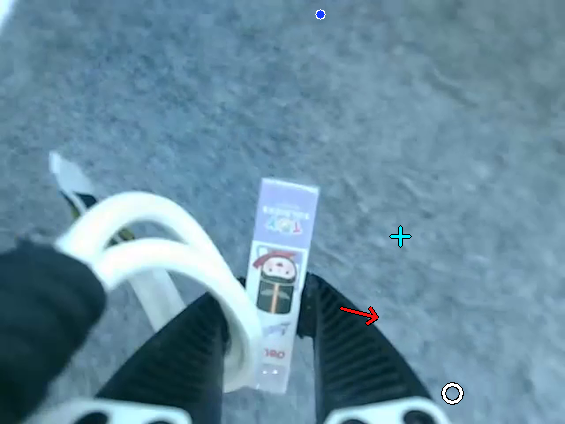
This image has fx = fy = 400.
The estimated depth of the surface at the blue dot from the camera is 160 mm.
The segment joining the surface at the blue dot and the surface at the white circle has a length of 169 mm.
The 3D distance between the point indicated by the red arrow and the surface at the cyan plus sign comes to 36 mm.
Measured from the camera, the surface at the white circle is 174 mm away.
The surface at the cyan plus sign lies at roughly 167 mm from the camera.
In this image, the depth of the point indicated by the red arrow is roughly 172 mm.
